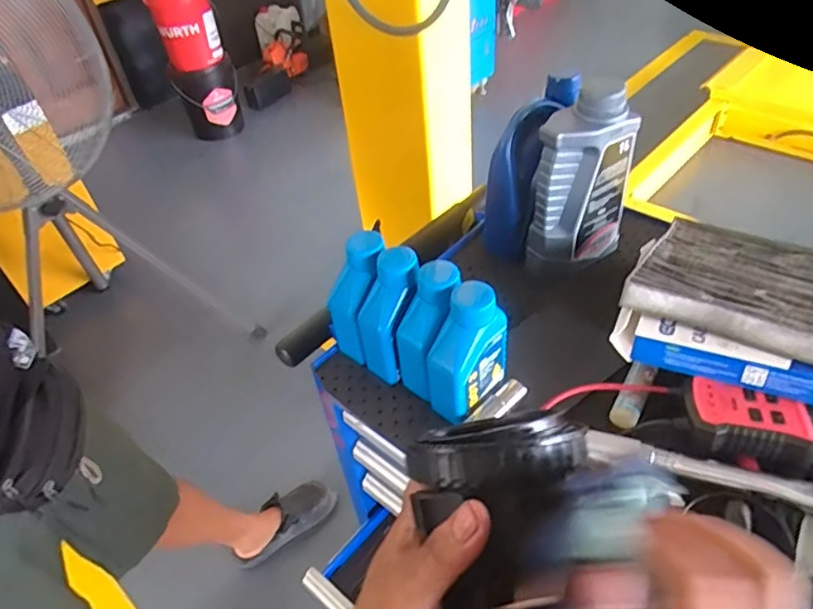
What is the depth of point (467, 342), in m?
0.534
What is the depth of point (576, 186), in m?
0.650
